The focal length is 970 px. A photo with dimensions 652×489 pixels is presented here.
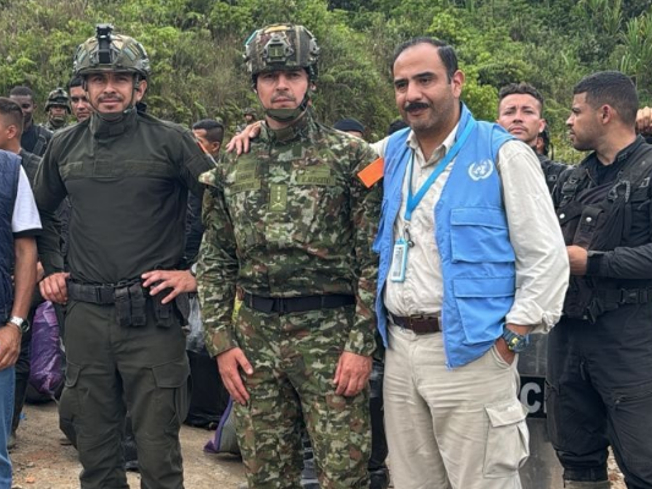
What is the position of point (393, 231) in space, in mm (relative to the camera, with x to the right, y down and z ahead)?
(218, -41, 3212)

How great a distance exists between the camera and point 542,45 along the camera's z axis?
2414cm

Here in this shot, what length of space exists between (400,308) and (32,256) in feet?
5.11

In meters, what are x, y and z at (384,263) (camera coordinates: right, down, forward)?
(0.19, 0.06, 3.24)

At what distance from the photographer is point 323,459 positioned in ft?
10.7

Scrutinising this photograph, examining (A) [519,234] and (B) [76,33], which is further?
(B) [76,33]

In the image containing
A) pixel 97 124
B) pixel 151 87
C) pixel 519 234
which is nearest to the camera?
pixel 519 234

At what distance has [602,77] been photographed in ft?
12.9

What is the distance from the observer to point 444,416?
3042 millimetres

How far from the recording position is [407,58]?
3134 millimetres

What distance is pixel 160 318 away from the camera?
3.64 m

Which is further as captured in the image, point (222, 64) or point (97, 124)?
point (222, 64)

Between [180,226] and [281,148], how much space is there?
68 centimetres

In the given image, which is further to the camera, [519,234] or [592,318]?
[592,318]

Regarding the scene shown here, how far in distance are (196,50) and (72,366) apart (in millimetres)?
14312

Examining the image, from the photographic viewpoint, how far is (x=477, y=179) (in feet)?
10.0

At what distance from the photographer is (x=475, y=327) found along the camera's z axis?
9.68ft

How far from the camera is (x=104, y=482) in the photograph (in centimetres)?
376

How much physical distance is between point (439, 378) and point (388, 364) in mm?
257

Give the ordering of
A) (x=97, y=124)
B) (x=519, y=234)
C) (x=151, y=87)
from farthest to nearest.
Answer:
(x=151, y=87) → (x=97, y=124) → (x=519, y=234)

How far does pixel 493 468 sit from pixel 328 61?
53.3 feet

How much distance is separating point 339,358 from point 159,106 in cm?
1395

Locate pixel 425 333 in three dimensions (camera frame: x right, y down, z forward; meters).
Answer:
(0.31, 0.28, 3.09)
